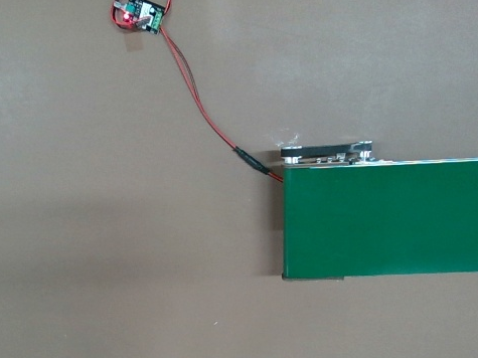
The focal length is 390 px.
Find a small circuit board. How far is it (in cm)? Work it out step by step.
Position in the image: (145, 12)
Edge pixels: (125, 7), (161, 21)
Span in the image = √((161 - 125)² + (21 - 7)²) = 39 px
True span ≈ 4.9 cm
Distance = focal length · true span / span in the image = 390 · 4.9 / 39 = 49.0 cm
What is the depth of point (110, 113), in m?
0.55
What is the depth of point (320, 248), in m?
0.51
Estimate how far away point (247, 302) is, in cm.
61.6
